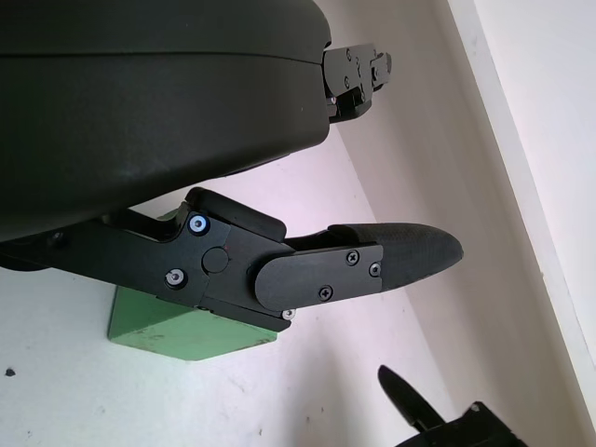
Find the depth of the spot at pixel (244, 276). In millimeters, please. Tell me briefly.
The z-distance from the camera to the spot at pixel (244, 276) is 81mm.
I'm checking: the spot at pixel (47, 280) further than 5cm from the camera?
Yes.
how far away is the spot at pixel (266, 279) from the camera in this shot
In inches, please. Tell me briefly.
The distance between the lens and the spot at pixel (266, 279) is 3.2in.
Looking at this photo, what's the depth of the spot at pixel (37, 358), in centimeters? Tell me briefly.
The spot at pixel (37, 358) has a depth from the camera of 10.7cm.
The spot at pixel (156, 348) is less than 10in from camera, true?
Yes.
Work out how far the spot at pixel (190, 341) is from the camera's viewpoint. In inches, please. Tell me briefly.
The distance between the lens and the spot at pixel (190, 341) is 5.1in.
